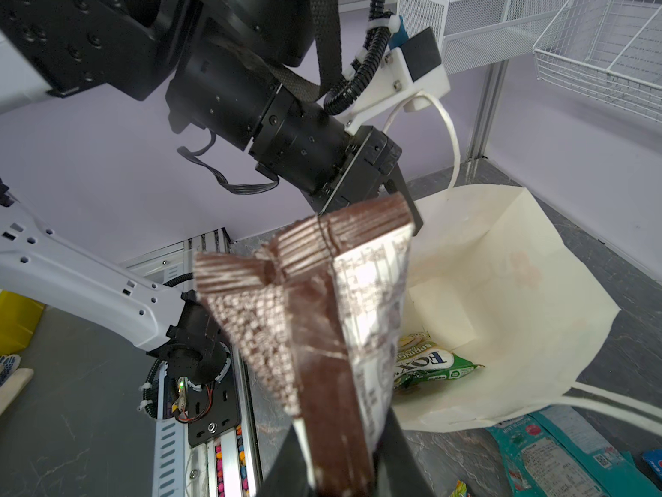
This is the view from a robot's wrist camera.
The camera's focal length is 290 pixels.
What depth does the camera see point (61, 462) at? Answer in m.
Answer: 0.432 m.
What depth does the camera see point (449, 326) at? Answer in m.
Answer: 0.427 m.
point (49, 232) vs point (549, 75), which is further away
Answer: Point (549, 75).
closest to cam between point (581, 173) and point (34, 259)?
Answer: Point (34, 259).
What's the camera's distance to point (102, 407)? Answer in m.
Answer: 0.475 m.
